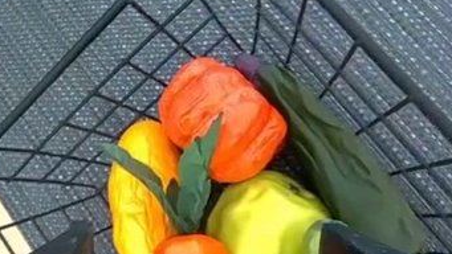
1. If the photo were rotated 180 degrees, which side of the yellow pepper located at x=142, y=228 would the yellow-green fruit located at x=265, y=211 be on, right or left?
left
2. Scanning this image left to right, as in English, would you reach the yellow pepper located at x=142, y=228 after or before the centre?
before
